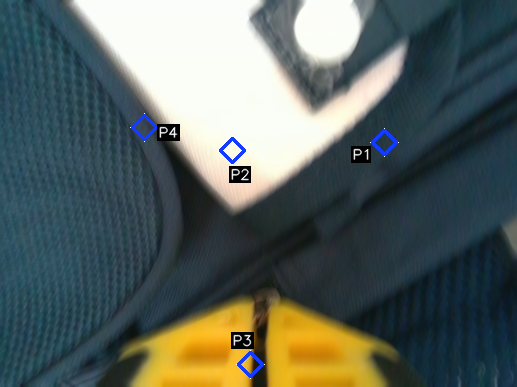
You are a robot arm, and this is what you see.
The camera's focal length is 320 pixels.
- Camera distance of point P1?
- 71 mm.
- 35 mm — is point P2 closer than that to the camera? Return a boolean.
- False
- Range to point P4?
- 68 mm.
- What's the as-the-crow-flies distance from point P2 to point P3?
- 45 mm.
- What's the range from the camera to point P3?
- 60 mm.
